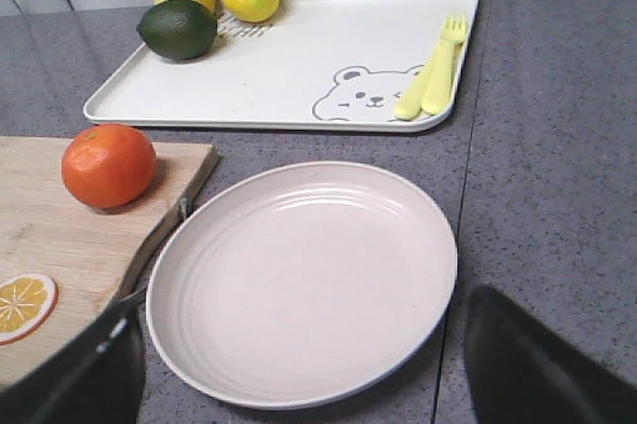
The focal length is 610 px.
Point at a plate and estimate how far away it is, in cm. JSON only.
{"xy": [306, 279], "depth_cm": 40.5}
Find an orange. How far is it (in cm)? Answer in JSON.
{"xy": [109, 163], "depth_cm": 45.9}
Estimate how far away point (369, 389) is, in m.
0.34
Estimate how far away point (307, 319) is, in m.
0.38
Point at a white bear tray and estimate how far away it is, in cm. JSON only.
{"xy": [331, 64], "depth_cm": 61.9}
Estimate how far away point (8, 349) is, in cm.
39.8
